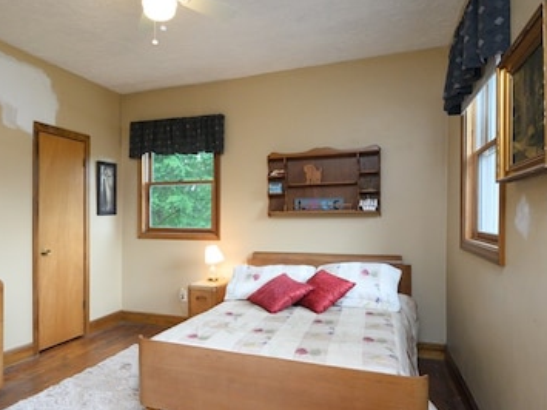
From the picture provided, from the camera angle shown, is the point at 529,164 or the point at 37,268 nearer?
the point at 529,164

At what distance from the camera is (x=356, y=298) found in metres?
3.44

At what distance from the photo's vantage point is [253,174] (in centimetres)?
443

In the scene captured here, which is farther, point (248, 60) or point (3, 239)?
point (248, 60)

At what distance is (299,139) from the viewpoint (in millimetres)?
4336

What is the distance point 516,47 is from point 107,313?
4236 millimetres

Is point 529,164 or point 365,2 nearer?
point 529,164

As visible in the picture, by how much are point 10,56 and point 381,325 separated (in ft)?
11.7

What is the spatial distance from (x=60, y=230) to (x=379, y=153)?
313cm

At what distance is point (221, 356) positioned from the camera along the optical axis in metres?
2.18

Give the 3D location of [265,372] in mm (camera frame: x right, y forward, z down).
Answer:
(-54, 2107, 852)

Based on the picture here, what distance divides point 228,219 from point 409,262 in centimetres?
177

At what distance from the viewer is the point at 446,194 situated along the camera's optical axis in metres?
4.02

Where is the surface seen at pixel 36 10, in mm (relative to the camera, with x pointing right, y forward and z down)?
(-1675, 2721, -1378)

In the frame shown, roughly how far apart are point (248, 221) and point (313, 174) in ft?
2.65

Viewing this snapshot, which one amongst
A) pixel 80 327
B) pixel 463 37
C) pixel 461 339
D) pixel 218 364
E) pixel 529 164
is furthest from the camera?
pixel 80 327

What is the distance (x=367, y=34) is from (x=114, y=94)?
2.80m

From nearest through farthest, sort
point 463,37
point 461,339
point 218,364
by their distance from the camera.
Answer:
point 218,364 < point 463,37 < point 461,339

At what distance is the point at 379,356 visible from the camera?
2.19 meters

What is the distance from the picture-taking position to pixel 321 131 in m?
4.29

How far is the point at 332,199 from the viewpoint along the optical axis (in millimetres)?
4251

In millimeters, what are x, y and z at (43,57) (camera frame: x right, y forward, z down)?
(-2116, 3546, -1358)

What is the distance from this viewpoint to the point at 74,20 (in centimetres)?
291
